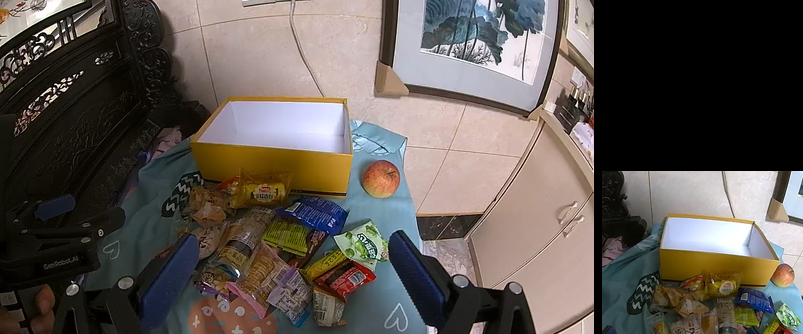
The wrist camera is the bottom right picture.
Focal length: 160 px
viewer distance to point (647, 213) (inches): 22.8
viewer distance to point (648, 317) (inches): 13.6
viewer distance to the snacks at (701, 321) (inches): 13.0
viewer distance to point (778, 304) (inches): 17.0
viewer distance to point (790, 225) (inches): 26.4
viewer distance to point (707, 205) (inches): 23.3
